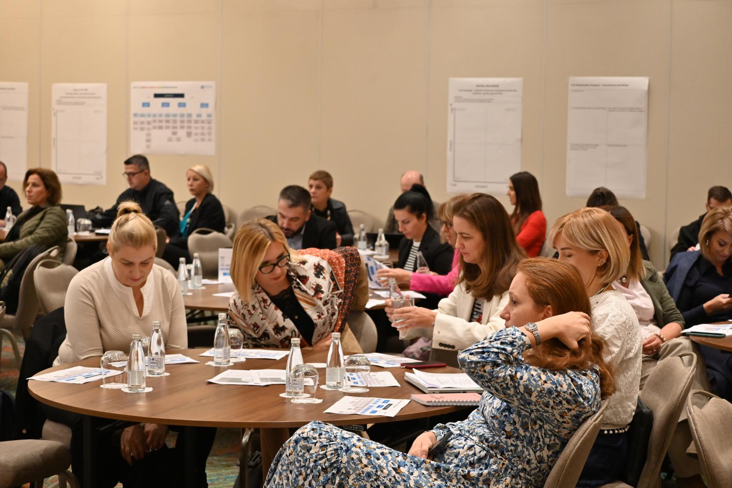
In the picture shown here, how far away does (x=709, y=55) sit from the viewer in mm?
8767

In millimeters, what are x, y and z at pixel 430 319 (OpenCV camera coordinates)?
(306, 356, 3724)

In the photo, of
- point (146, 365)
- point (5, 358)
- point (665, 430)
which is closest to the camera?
point (665, 430)

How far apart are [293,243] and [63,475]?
12.0ft

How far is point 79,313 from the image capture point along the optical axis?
137 inches

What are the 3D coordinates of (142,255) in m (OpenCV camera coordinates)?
(-1.03, 0.05, 3.62)

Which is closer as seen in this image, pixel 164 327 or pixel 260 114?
pixel 164 327

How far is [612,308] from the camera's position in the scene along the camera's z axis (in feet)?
9.19

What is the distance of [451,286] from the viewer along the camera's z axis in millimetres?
5238

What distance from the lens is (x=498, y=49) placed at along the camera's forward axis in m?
9.34

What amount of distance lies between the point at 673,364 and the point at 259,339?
6.64 ft

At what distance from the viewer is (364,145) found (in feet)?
32.6

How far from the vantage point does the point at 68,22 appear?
10877 millimetres

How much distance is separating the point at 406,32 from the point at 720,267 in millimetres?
5601

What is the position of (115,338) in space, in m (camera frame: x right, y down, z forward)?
(-1.14, 0.43, 3.60)

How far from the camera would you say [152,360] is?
10.8 feet

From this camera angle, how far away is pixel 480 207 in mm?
3871

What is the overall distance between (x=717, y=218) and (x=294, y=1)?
21.7 ft

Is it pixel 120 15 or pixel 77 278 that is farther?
pixel 120 15

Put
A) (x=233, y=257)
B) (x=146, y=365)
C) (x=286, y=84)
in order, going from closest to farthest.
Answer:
(x=146, y=365)
(x=233, y=257)
(x=286, y=84)

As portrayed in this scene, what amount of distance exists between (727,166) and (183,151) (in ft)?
22.1

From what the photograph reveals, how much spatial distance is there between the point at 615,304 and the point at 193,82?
857 centimetres

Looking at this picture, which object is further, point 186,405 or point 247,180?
point 247,180
